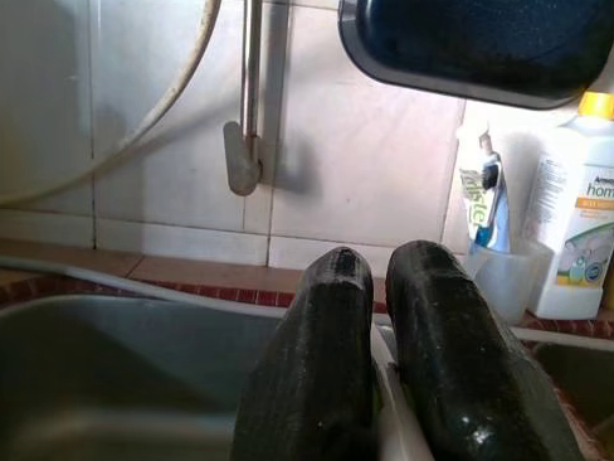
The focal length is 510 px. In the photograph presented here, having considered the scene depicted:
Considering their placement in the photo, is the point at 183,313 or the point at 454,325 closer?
the point at 454,325

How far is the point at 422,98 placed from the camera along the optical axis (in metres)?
0.53

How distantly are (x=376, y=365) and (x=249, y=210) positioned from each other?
19.72 inches

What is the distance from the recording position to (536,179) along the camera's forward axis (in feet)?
1.72

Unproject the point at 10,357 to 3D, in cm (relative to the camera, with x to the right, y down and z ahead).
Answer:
(-26.6, 11.4, 47.2)

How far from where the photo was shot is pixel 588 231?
19.04 inches

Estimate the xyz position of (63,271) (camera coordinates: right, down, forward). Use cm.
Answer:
(-23.7, 4.0, 50.9)

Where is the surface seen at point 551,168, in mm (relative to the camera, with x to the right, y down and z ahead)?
(251, -64, 502)

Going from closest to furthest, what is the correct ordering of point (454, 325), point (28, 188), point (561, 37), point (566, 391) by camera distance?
point (454, 325)
point (561, 37)
point (566, 391)
point (28, 188)

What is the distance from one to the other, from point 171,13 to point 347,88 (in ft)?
0.62

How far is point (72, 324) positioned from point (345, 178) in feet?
1.02

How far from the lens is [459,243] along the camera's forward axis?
573mm

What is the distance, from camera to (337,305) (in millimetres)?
72

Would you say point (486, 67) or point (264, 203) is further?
point (264, 203)

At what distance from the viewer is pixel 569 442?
0.06 meters

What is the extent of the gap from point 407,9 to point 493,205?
0.20 meters

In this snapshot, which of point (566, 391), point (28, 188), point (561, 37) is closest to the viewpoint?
point (561, 37)

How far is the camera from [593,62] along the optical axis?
46.8cm

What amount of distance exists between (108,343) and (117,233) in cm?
12.7

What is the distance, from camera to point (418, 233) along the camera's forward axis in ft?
1.87

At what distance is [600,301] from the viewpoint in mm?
549

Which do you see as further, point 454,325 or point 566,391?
point 566,391

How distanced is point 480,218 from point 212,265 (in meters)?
0.29
